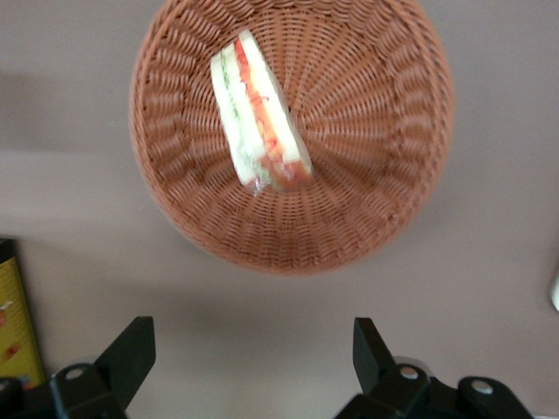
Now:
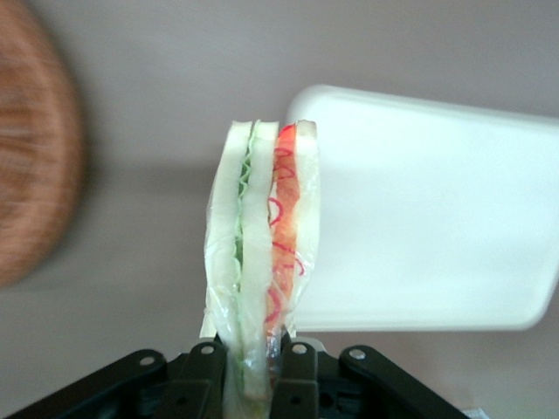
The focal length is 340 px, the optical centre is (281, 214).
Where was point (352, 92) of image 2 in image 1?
out of view
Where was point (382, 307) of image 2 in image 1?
out of view
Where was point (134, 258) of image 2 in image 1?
[436, 243]
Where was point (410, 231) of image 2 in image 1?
out of view
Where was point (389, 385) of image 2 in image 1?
on the gripper
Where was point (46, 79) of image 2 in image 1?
[444, 91]
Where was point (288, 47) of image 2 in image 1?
out of view
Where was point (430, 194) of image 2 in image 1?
out of view
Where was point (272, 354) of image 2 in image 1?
moved
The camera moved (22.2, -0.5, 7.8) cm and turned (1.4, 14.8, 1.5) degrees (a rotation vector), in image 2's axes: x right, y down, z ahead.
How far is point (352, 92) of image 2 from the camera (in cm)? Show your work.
Match in image 1: out of view, so can't triangulate
Estimated depth ≈ 32.9 cm
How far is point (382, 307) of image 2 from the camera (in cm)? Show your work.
Match in image 1: out of view, so can't triangulate
Estimated depth ≈ 41.4 cm
